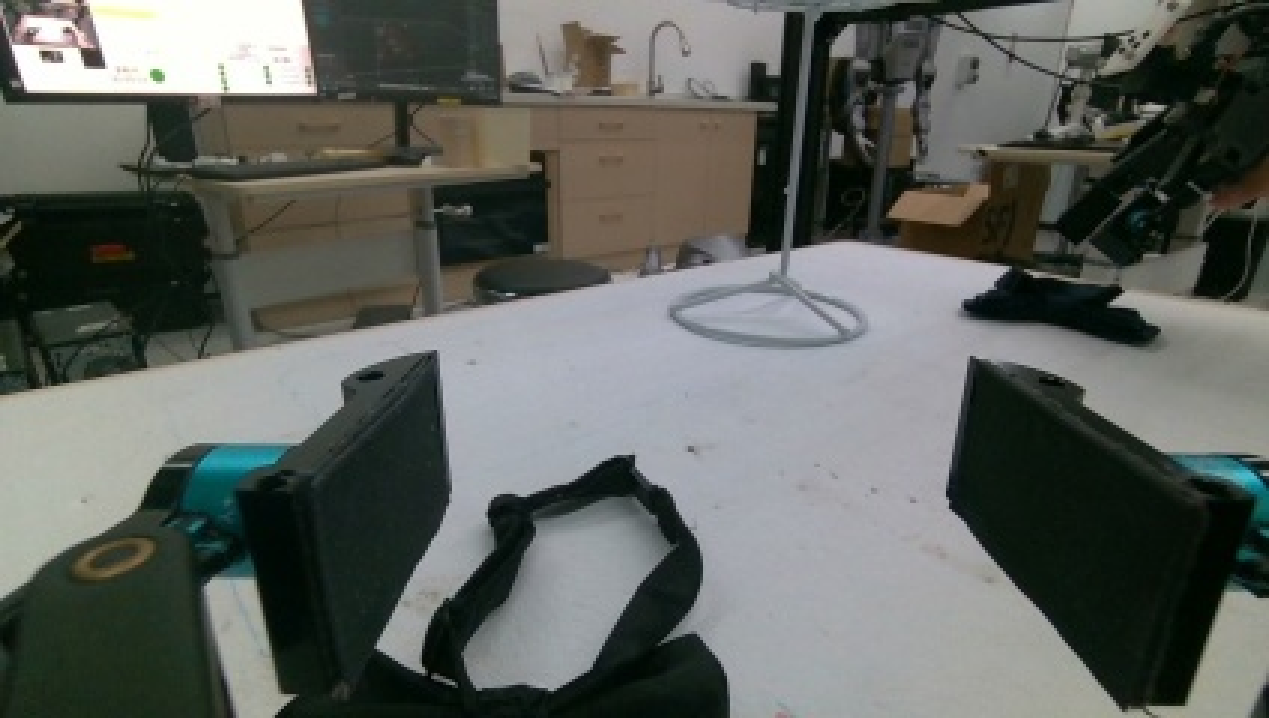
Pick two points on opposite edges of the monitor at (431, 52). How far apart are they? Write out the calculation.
Actual span ≈ 48.8 cm
Opposite edges: (315, 52), (498, 52)
Apparent span = 498 − 315 = 183 px
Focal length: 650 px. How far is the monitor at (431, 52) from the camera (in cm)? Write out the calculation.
Distance from the camera = focal length × actual span / apparent span = 650 × 48.8 / 183 = 173.3 cm
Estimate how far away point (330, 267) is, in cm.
180.6
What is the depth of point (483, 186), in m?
2.763
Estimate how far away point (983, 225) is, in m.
2.158
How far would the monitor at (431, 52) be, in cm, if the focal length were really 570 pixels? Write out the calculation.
Distance from the camera = focal length × actual span / apparent span = 570 × 48.8 / 183 = 152.0 cm
